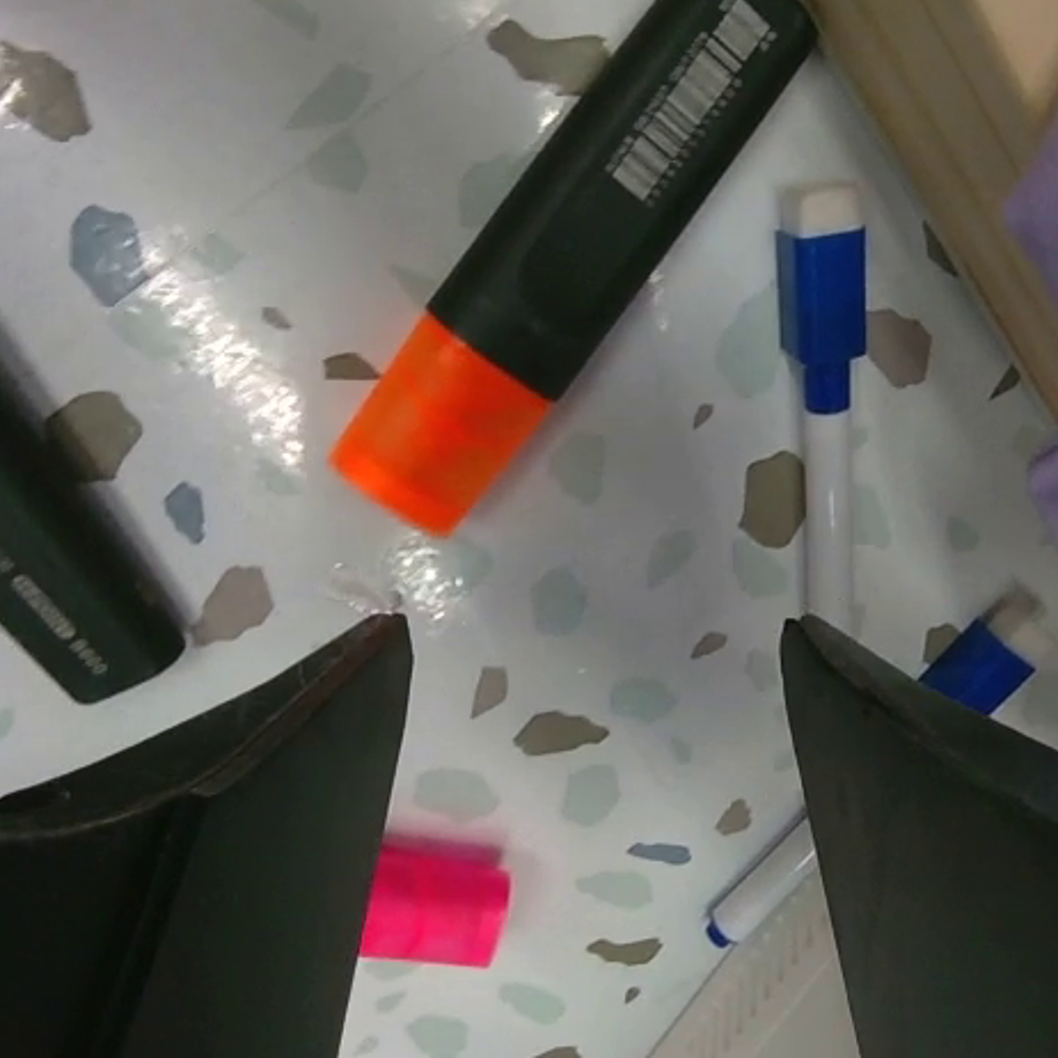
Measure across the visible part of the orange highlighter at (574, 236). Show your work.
Actual size: about 2.6 cm
Opposite edges: (511, 190), (640, 285)
Size in the image = sqrt((640 - 511)^2 + (285 - 190)^2) = 160 px
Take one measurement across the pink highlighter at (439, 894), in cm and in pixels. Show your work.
Actual size: about 2.5 cm
Opposite edges: (427, 963), (447, 855)
Size in the image = sqrt((447 - 427)^2 + (963 - 855)^2) = 110 px
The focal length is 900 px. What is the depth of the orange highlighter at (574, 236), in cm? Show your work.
Depth = focal length * actual size / size in the image = 900 * 2.6 / 160 = 14.6 cm
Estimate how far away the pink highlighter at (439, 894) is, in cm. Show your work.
Depth = focal length * actual size / size in the image = 900 * 2.5 / 110 = 20.5 cm
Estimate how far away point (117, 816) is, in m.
0.064
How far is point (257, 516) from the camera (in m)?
0.170
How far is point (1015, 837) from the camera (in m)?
0.065
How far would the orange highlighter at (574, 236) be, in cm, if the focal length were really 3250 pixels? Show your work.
Depth = focal length * actual size / size in the image = 3250 * 2.6 / 160 = 52.8 cm
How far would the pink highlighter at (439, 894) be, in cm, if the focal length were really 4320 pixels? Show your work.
Depth = focal length * actual size / size in the image = 4320 * 2.5 / 110 = 98.2 cm
